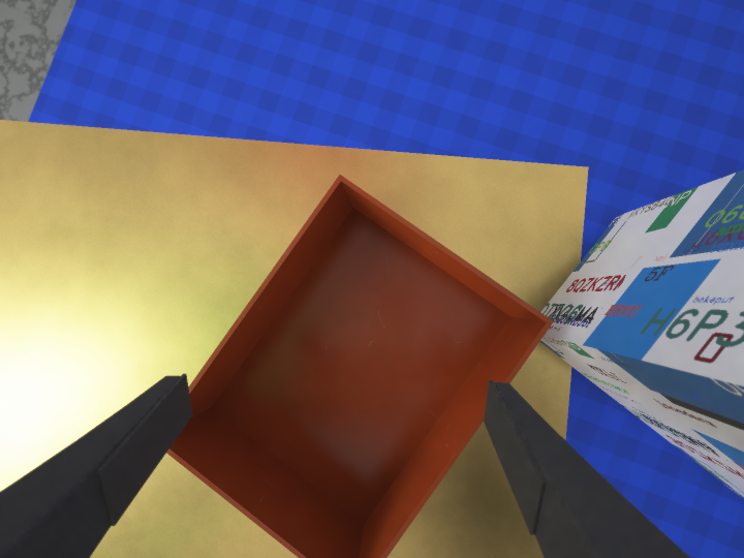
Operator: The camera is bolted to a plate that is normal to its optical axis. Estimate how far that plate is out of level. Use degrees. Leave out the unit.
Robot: 4
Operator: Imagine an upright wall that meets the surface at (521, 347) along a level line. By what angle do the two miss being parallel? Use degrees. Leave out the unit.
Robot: 1
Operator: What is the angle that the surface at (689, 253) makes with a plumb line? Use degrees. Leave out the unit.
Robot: 0
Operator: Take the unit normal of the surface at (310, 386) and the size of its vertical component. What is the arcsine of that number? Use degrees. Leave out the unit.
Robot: 90
